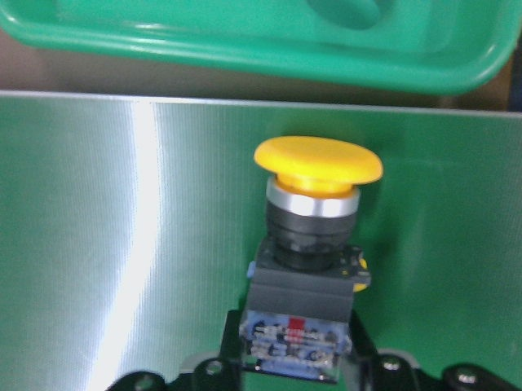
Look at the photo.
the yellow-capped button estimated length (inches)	1.7
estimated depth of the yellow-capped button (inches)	4.6
